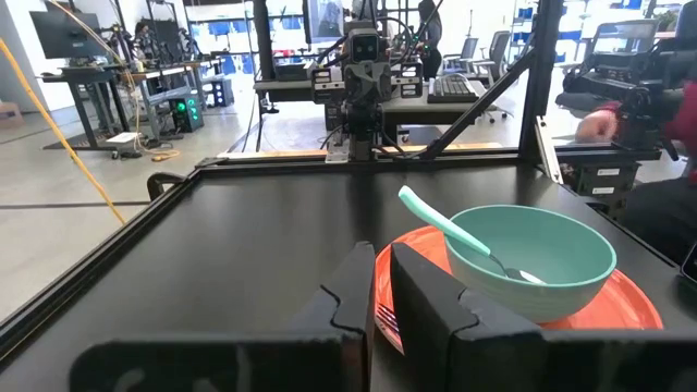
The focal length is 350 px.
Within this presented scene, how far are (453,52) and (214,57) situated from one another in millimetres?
3208

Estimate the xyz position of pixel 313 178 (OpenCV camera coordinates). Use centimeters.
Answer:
(-7.9, -4.3, 73.5)

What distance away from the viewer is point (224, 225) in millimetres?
567

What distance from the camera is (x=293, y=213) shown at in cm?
59.3

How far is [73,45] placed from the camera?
137.23 inches

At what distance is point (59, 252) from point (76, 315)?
7.391 feet

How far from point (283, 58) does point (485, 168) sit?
78.1 cm

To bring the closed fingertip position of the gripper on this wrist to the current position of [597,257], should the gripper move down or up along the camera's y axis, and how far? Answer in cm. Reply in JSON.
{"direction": "down", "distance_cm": 3.5}

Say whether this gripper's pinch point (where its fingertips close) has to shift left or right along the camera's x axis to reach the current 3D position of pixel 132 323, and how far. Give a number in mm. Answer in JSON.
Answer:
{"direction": "left", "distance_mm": 247}

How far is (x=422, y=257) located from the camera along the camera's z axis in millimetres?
93

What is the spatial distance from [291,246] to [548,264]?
32.1cm

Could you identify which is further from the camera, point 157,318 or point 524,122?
point 524,122

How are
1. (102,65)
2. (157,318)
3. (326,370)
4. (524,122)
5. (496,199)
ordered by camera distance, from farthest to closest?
1. (102,65)
2. (524,122)
3. (496,199)
4. (157,318)
5. (326,370)

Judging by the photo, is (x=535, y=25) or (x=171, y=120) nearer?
(x=535, y=25)

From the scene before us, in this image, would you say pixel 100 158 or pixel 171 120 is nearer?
pixel 100 158

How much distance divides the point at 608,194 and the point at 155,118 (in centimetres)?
430.1

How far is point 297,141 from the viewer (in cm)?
315.2

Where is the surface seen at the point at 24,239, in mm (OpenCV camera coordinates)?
(-2128, 261, 2274)

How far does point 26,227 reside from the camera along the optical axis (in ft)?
7.995

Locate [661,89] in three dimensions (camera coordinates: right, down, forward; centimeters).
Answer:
(59.6, -21.0, 67.1)

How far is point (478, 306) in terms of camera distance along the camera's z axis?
0.066 meters

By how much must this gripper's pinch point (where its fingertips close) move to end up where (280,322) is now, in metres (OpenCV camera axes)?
(-0.084, 0.110, 0.257)

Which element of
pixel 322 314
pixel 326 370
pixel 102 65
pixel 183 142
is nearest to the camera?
pixel 326 370

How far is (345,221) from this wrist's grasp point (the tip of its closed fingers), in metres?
0.449

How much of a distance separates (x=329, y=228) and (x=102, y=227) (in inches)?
97.29

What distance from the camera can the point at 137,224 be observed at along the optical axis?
56.4 cm

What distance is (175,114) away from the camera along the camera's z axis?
4.404m
